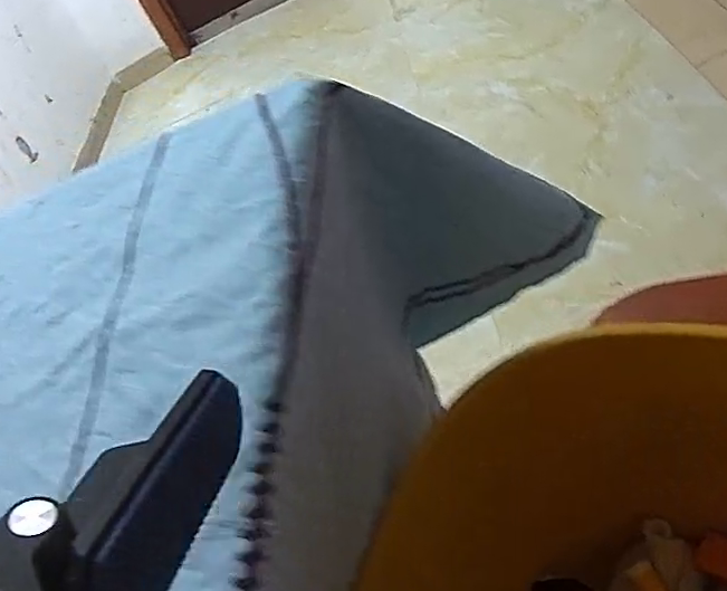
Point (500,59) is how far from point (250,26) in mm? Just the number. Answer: 1275
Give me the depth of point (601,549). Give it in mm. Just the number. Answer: 385
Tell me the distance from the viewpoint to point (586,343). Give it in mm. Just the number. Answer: 289
